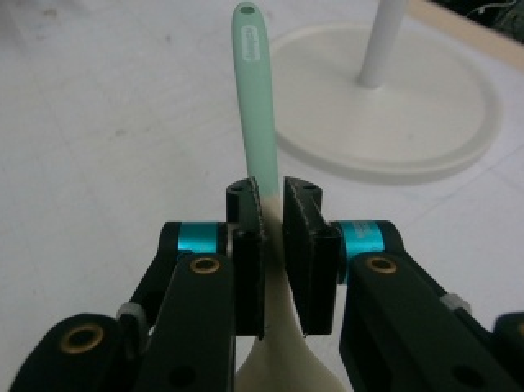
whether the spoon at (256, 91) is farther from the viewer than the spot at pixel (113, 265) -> nope
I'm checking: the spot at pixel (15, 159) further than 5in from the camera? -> yep
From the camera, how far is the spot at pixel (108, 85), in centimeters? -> Roughly 31.2cm.
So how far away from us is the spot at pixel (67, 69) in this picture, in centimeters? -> 32.4cm.
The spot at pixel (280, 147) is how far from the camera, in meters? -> Around 0.272m.
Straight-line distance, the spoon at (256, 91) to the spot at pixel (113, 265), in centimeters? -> Somewhere around 14.3cm.
